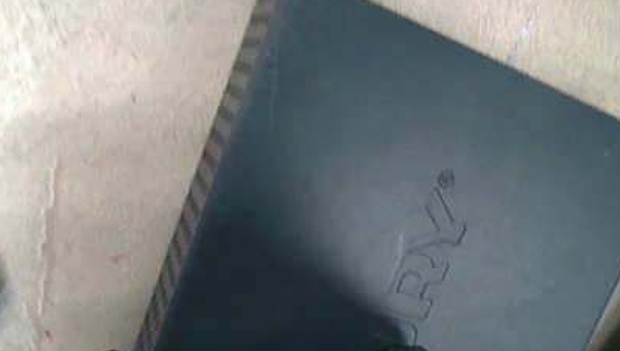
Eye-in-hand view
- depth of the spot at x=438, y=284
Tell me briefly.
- The range from the camera to the spot at x=438, y=284 is 14.0 centimeters.
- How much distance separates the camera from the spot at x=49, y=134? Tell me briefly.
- The spot at x=49, y=134 lies at roughly 14.1 centimeters from the camera.
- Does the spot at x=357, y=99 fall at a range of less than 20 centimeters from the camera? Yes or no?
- yes
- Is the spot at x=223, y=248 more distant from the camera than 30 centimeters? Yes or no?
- no
